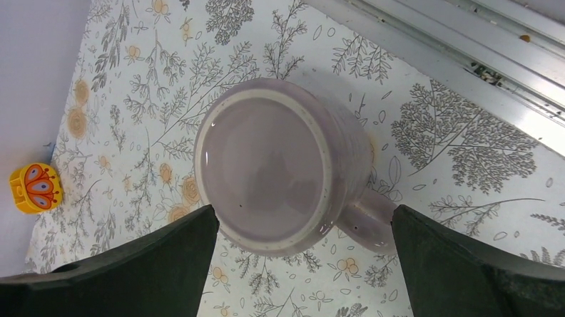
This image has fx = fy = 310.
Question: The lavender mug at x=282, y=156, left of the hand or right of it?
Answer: That's left.

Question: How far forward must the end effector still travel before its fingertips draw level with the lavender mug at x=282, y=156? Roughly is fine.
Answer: Roughly 3 cm.

